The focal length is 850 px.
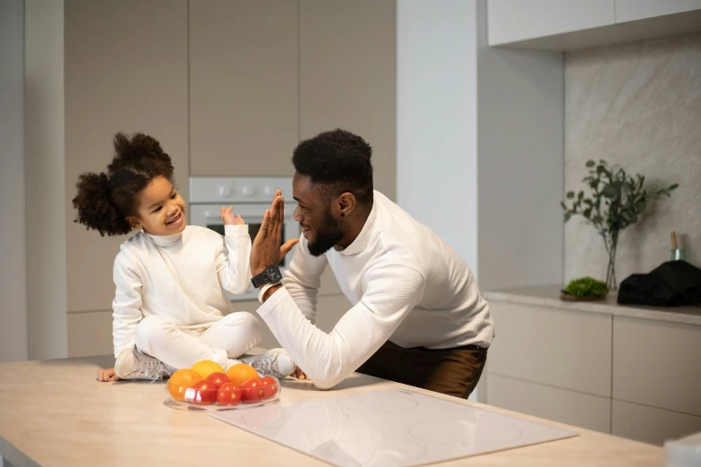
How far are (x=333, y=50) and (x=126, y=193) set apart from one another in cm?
202

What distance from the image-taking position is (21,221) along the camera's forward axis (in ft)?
11.0

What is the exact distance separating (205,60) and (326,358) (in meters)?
2.02

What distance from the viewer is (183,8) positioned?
3467 mm

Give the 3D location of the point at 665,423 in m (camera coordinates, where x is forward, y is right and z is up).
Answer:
(3.10, 1.15, -0.69)

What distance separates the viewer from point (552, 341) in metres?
3.49

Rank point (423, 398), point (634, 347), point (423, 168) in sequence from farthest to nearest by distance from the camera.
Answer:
point (423, 168) → point (634, 347) → point (423, 398)

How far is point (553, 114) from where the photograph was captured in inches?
159

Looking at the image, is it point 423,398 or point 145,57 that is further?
point 145,57

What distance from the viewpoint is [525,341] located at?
360cm

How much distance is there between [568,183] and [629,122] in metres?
0.43

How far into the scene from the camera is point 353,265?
7.11 feet

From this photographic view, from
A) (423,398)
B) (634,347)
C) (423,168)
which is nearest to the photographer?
(423,398)

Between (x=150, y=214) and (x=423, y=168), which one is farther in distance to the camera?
(x=423, y=168)

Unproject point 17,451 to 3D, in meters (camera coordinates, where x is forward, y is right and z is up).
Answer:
(1.47, -0.57, -0.38)

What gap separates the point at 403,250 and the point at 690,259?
199cm

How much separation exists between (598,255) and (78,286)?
7.57 ft

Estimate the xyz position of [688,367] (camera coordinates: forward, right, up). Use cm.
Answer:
(301, 120, -47)

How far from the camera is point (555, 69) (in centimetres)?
401

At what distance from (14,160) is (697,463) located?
2917 millimetres

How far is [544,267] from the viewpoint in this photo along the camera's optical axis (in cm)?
402

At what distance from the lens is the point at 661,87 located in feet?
12.0

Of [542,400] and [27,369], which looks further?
[542,400]
